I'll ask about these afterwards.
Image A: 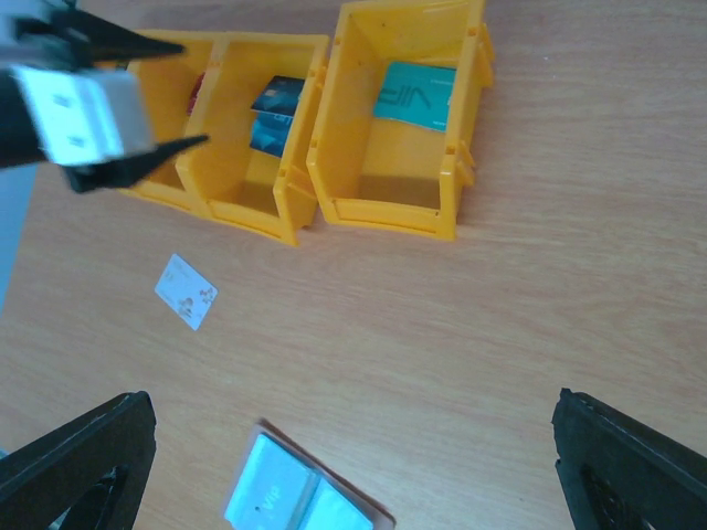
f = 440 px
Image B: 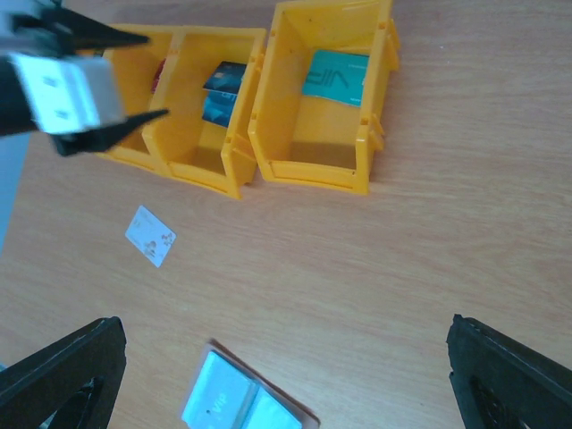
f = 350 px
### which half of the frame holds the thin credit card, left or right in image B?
left

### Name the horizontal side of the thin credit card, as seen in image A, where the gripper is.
right

